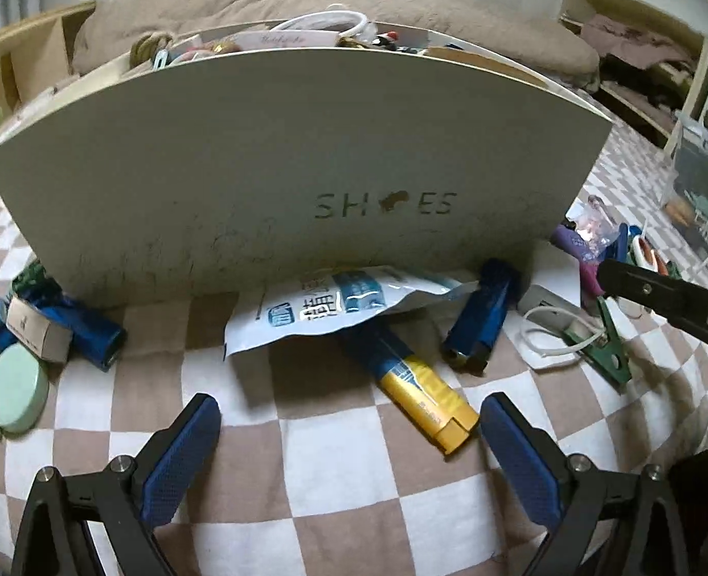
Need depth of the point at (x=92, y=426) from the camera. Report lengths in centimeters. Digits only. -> 9.2
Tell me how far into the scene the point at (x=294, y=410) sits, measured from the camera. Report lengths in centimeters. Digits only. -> 11.3
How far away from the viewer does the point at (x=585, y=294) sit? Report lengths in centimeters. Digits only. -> 16.2
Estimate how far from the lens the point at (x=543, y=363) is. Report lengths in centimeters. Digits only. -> 13.5
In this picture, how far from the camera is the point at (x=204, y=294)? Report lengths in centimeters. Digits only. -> 14.8
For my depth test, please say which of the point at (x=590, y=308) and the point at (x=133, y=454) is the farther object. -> point at (x=590, y=308)
